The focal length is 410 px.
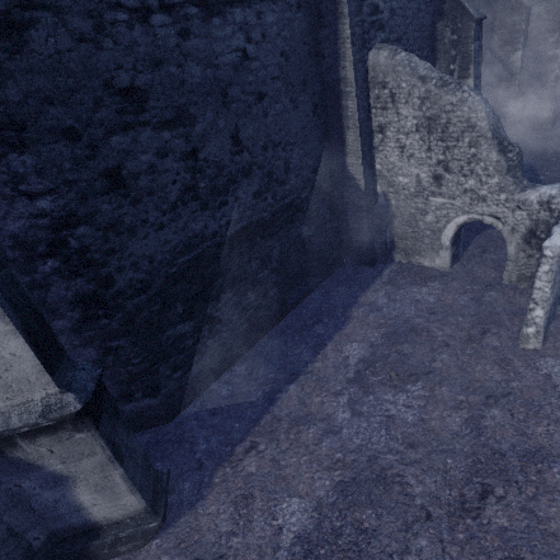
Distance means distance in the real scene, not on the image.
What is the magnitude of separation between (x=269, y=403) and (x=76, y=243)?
3.79 m

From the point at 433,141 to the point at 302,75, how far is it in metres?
2.89

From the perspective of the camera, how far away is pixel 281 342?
8.33 meters

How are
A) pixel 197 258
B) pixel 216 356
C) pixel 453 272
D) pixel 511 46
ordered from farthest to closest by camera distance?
1. pixel 511 46
2. pixel 453 272
3. pixel 216 356
4. pixel 197 258

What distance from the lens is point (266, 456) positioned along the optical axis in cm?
592

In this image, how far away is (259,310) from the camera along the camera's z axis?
8375 mm

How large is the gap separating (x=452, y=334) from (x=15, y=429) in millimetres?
6719

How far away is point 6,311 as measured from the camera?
3.78 m

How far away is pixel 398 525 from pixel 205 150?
6.00 meters

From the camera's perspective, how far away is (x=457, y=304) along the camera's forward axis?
26.8 ft

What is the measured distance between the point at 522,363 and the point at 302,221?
515 centimetres

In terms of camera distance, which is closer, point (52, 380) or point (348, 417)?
point (52, 380)

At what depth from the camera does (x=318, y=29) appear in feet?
27.4

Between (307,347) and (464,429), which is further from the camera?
(307,347)

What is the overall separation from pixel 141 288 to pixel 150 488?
9.11ft

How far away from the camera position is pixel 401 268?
992 cm

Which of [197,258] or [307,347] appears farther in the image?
[307,347]

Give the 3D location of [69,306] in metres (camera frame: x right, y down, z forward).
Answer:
(-2.84, 0.39, 5.79)

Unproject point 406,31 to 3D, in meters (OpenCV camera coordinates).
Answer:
(2.93, -5.60, 9.55)

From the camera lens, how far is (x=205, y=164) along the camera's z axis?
675 cm

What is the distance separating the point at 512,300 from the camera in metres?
7.88

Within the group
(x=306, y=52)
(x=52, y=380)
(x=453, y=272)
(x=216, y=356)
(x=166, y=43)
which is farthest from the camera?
(x=453, y=272)

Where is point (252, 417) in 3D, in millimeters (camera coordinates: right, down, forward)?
(-447, 2313, 6681)
